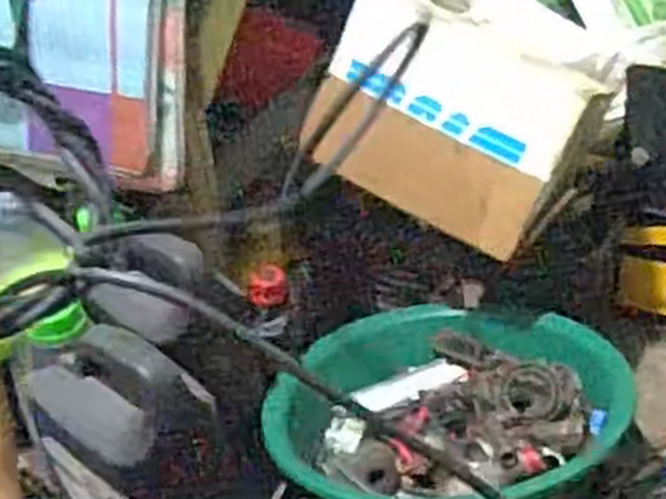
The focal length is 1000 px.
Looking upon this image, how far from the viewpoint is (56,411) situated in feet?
2.75

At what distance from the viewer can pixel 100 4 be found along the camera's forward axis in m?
0.88

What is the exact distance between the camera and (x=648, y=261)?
4.008 feet

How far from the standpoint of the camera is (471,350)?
1.05m

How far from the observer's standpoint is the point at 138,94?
2.935 ft

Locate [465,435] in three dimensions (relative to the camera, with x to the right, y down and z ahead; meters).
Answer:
(0.122, 0.172, 0.922)

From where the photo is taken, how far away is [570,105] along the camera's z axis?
968 mm

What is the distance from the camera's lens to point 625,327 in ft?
4.12

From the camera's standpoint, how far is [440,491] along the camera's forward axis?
889mm

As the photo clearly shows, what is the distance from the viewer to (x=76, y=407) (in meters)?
0.85

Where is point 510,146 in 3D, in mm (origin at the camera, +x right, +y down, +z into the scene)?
(176, -101, 988)

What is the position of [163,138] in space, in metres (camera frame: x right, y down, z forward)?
(-0.152, -0.099, 0.907)

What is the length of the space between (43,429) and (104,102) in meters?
0.29
